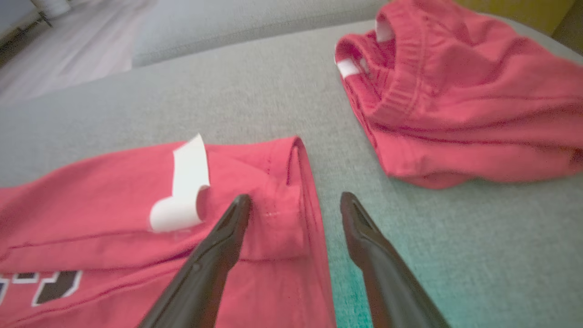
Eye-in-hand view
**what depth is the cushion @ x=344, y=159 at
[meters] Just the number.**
0.149

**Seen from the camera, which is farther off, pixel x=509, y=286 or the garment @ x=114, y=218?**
garment @ x=114, y=218

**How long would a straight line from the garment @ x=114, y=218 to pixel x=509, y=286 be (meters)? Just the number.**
0.208

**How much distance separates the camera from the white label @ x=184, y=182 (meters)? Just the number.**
0.126

